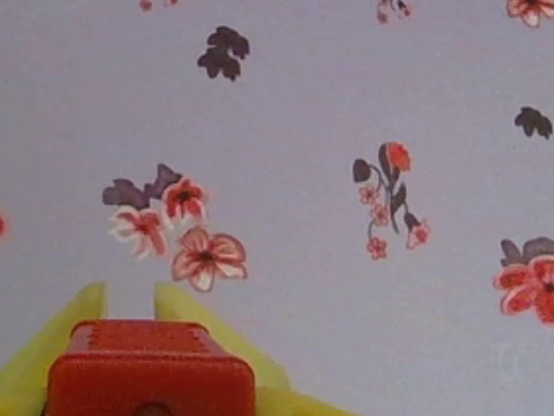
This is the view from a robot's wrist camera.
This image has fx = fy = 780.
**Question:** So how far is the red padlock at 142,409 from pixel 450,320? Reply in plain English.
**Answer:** Between the red padlock at 142,409 and pixel 450,320, the distance is 71.6 cm.

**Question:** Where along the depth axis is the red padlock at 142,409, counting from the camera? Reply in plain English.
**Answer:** The camera is separated from the red padlock at 142,409 by 7.8 cm.

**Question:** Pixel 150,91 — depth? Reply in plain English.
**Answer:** The estimated depth of pixel 150,91 from the camera is 71.1 cm.

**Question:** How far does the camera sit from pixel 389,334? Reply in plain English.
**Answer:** The z-distance from the camera to pixel 389,334 is 74.5 cm.

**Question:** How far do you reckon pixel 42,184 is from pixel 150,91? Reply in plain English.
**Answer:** Straight-line distance, pixel 42,184 to pixel 150,91: 13.4 cm.

